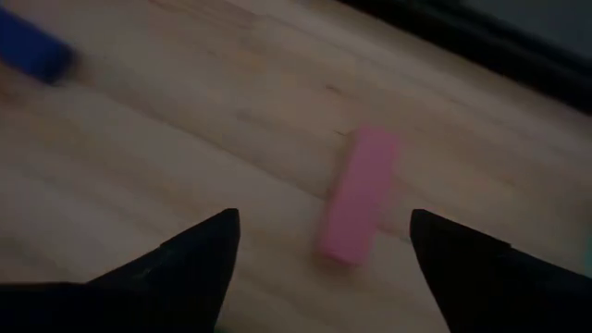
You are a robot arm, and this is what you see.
What two moves in the plane at right angles to the fingers would put the TCP in line with the blue block @ (33, 52)? Aiming the tool tip at the blue block @ (33, 52) without moving forward requires 15.2 cm to the left and 5.8 cm up.
Quick one: lateral offset from the jaws to the stray small pink block @ (352, 216)? Relative to the jaws, the side-to-side position of the stray small pink block @ (352, 216) is 1.7 cm to the right.
Quick one: depth of the stray small pink block @ (352, 216)? From the lens, the stray small pink block @ (352, 216) is about 15.1 cm away.
Along the approach axis, how far is the blue block @ (33, 52) ahead of the jaws? The along-axis distance from the fingertips to the blue block @ (33, 52) works out to 7.4 cm.
